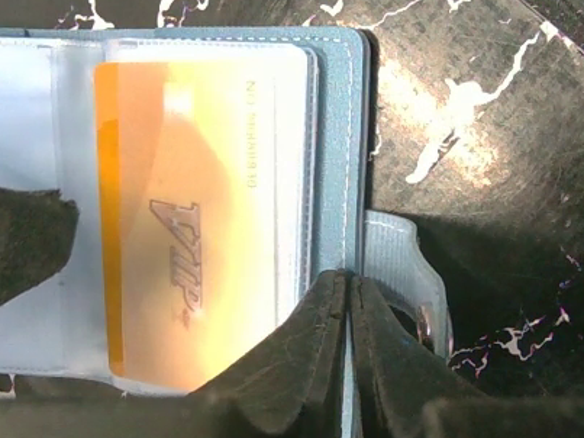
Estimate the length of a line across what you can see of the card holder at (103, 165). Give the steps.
True span ≈ 9.6 cm
Endpoints: (103, 380), (104, 32)
Apparent span = √((104 - 103)² + (380 - 32)²) = 348 px
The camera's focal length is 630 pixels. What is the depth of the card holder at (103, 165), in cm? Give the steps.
Distance = focal length × true span / apparent span = 630 × 9.6 / 348 = 17.4 cm
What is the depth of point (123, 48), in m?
0.16
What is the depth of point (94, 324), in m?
0.17
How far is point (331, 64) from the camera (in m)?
0.14
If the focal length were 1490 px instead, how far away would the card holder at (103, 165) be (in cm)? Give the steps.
Distance = focal length × true span / apparent span = 1490 × 9.6 / 348 = 41.1 cm
